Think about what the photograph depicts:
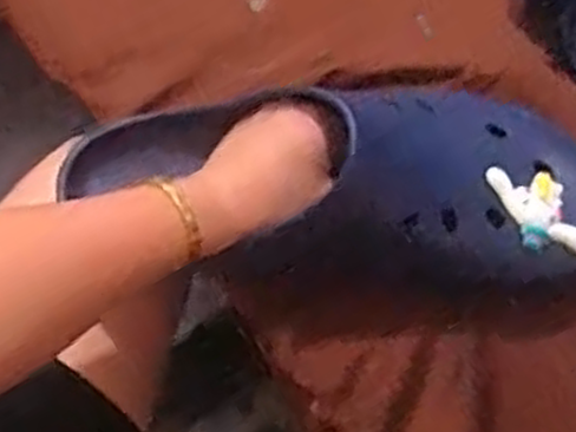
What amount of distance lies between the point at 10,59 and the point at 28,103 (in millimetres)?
42

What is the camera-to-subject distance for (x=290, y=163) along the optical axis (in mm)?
480

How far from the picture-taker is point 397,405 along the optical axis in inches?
20.41

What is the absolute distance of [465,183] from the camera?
1.623ft

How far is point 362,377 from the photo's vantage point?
1.718 feet

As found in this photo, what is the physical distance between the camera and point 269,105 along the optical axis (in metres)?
0.499

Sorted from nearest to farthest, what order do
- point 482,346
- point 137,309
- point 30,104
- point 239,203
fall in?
point 239,203 → point 482,346 → point 137,309 → point 30,104

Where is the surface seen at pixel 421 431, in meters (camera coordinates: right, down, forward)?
(0.075, 0.121, 0.516)

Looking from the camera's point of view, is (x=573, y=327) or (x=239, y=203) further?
(x=573, y=327)

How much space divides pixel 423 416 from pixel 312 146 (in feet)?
0.547

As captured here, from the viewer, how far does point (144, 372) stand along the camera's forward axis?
608mm

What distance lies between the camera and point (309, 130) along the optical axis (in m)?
0.483

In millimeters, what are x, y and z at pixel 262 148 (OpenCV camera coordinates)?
(-13, -36, 486)

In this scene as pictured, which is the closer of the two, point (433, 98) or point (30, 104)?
point (433, 98)

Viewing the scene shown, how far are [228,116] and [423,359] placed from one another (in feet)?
0.581

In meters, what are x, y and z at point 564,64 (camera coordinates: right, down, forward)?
(0.169, -0.093, 0.563)

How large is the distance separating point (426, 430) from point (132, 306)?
0.211m

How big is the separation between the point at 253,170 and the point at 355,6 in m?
0.177

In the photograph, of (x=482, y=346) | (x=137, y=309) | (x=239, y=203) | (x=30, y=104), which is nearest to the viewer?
(x=239, y=203)

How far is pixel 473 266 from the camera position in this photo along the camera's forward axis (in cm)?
49.4

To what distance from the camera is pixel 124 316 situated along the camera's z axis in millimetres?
597

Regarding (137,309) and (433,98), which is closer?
(433,98)

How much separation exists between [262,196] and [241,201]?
0.45 inches
